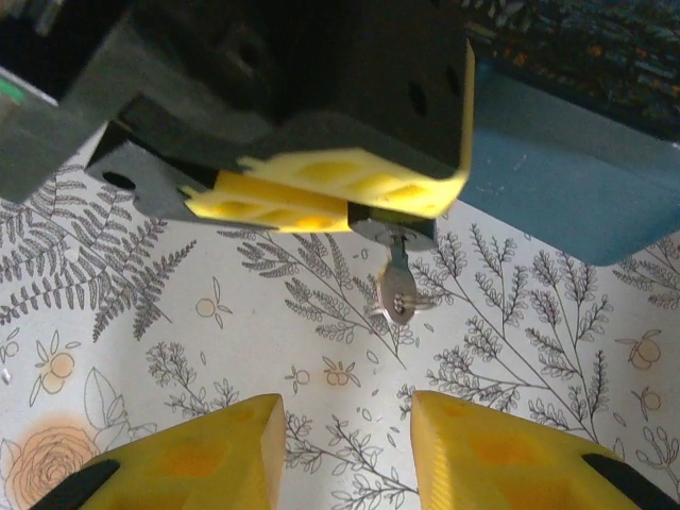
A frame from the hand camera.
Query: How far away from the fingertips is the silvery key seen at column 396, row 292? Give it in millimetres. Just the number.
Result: 34
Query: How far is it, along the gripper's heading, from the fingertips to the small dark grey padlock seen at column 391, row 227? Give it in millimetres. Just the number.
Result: 27
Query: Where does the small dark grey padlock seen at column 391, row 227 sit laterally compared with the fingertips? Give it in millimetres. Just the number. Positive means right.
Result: 11
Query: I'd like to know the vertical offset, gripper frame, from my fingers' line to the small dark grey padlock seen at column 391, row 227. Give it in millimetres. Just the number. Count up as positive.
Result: 34
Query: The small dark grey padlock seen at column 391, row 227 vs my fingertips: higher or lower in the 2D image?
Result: higher
